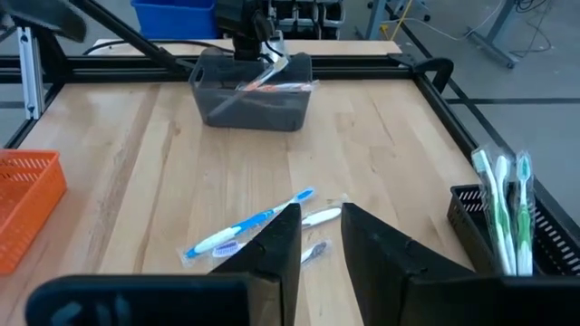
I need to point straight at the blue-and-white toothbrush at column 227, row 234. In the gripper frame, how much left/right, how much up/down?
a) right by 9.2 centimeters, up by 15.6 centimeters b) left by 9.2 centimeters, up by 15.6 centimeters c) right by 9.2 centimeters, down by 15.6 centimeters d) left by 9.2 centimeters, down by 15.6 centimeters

d

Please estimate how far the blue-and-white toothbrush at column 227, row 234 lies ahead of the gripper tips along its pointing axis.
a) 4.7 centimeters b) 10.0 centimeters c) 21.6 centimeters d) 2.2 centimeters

c

